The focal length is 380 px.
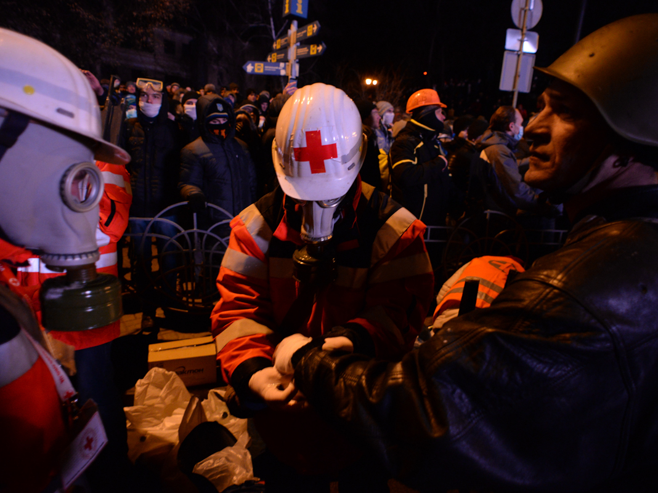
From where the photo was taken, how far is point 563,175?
125 centimetres

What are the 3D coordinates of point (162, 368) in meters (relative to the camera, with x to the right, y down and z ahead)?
(-1.27, 0.93, 2.91)

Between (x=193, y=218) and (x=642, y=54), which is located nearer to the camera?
(x=642, y=54)

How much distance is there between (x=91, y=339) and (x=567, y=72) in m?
2.47

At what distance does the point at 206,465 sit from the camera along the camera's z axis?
2012 mm

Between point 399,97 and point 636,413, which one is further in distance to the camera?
point 399,97

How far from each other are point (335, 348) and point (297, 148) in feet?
2.66

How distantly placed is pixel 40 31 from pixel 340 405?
58.4 feet

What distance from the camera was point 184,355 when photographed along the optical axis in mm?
3096

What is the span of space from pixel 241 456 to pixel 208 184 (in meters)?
2.96

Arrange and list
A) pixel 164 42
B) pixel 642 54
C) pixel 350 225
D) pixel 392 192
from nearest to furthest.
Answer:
pixel 642 54 → pixel 350 225 → pixel 392 192 → pixel 164 42

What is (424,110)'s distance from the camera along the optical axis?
4.31m

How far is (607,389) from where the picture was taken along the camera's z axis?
90 cm

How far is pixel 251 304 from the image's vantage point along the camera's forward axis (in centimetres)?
177

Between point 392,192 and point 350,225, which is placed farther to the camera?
point 392,192

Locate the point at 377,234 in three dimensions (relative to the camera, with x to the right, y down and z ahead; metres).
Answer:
(0.22, -0.06, 1.72)

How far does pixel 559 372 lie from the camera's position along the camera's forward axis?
0.89 m

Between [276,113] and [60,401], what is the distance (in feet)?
17.9

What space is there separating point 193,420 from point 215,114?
3.18 m

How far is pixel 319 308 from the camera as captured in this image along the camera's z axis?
68.4 inches

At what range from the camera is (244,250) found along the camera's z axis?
176 cm

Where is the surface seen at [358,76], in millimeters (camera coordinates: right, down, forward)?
(2012, -11442, 25445)

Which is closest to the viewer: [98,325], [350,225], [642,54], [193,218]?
[98,325]
